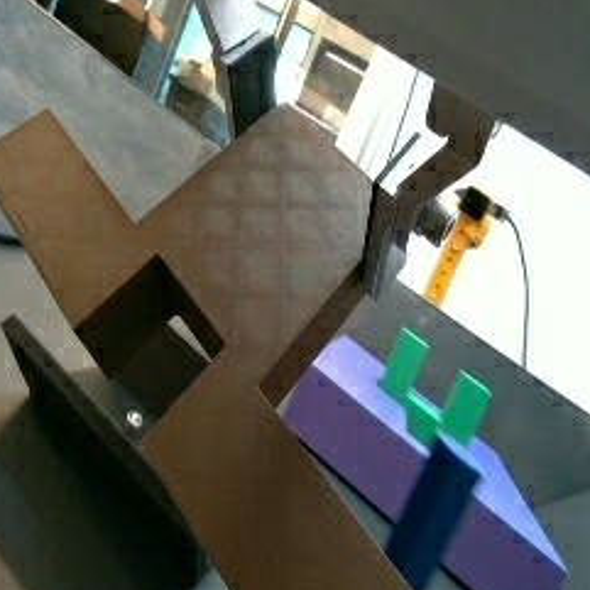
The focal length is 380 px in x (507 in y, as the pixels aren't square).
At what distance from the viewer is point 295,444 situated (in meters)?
0.144

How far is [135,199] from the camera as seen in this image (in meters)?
0.485

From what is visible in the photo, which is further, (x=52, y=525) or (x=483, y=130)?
(x=52, y=525)

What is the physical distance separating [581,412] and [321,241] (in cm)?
55.8

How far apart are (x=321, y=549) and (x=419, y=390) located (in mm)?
513

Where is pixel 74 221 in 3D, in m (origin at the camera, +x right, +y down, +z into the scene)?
(-0.106, -0.026, 0.180)

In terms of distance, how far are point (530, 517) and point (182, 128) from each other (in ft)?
2.031

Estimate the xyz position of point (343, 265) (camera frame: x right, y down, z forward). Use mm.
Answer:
(22, -10, 176)

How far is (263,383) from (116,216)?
3.78 inches

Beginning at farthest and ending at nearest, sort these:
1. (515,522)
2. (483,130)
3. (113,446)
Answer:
(515,522), (113,446), (483,130)

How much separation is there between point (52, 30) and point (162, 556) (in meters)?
0.439

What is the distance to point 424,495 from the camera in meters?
0.155

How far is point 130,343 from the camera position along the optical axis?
7.52 inches

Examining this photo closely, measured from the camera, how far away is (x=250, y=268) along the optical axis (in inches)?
6.82

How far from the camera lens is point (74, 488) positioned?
0.175 m

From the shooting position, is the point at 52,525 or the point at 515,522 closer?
the point at 52,525

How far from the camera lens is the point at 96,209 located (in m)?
0.184

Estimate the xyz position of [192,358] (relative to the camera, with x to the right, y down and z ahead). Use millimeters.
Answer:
(-63, 29, 235)

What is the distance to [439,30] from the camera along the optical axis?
96 millimetres

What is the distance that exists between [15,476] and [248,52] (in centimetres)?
18.3

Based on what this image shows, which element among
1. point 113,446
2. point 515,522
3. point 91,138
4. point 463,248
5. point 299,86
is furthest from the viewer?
point 299,86

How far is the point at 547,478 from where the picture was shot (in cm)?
55.0

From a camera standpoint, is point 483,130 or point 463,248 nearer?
point 483,130
